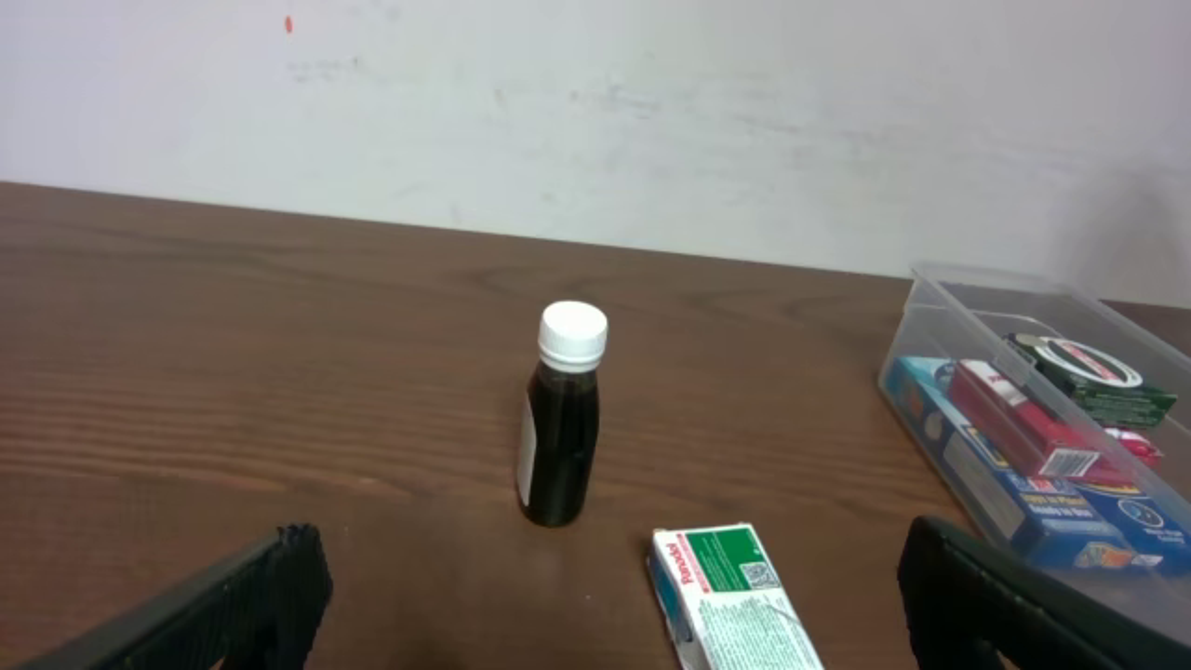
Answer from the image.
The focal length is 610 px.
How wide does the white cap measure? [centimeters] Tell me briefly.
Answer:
Maybe 2.8 centimeters.
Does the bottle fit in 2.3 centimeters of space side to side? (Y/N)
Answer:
N
